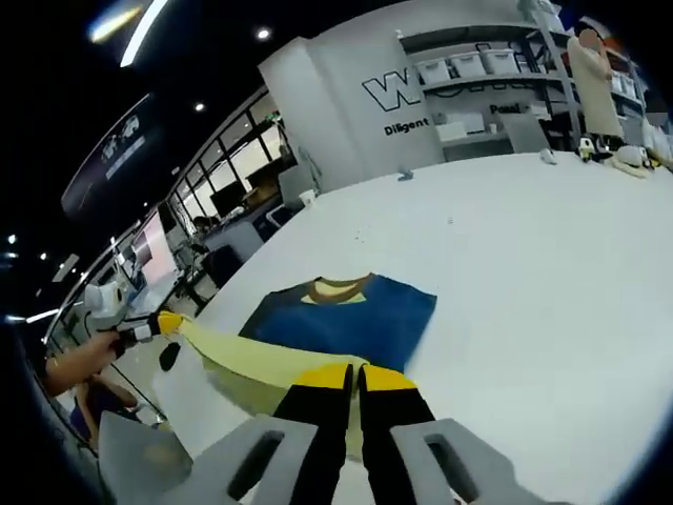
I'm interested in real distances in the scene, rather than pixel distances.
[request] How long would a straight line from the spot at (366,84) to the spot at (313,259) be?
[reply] roughly 2.56 m
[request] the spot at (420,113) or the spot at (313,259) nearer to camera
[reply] It's the spot at (313,259).
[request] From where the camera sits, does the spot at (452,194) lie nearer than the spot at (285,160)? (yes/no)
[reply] yes
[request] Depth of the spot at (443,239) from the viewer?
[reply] About 0.42 m.
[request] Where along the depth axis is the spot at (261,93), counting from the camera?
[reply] I'd estimate 2.70 m.
